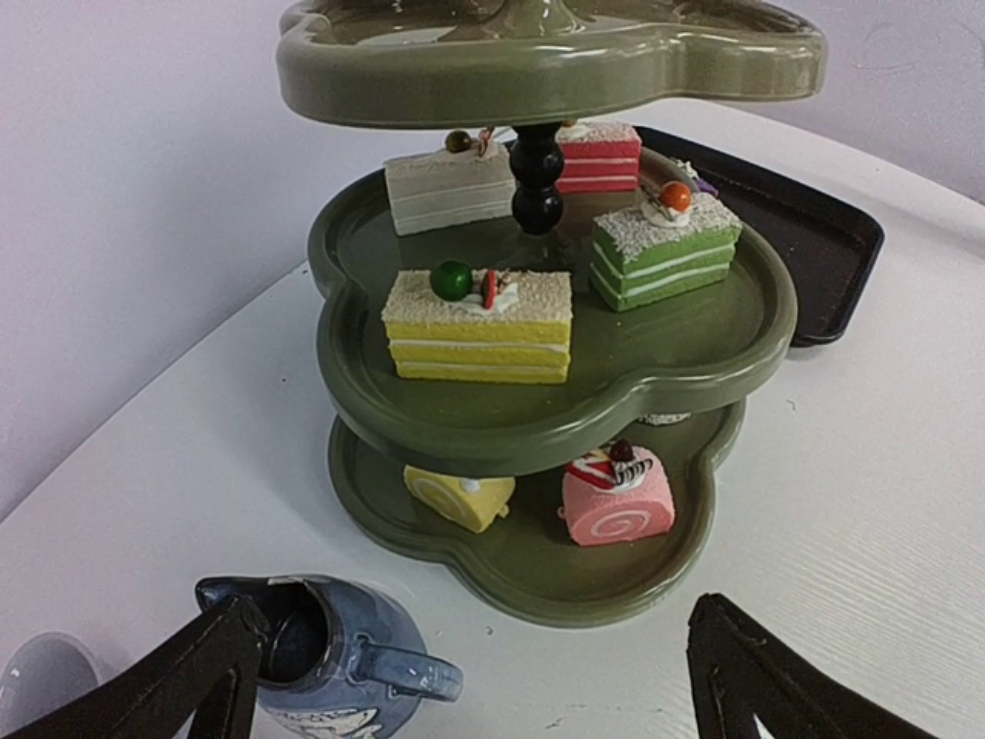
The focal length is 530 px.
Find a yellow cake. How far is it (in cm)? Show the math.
Pixel: (517, 342)
Edges: (385, 326), (570, 328)
Apparent size = √((570 − 385)² + (328 − 326)²) = 185 px
Real size ≈ 6.4 cm
Distance = focal length × real size ÷ apparent size = 530 × 6.4 ÷ 185 = 18.3 cm
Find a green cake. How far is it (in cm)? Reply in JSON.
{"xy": [648, 260], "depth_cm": 20.0}
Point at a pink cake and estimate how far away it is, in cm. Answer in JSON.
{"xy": [617, 501], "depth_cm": 25.2}
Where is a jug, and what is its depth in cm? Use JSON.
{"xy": [347, 668], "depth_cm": 18.5}
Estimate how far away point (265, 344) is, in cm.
43.9
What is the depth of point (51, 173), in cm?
29.7
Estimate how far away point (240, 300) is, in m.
0.50
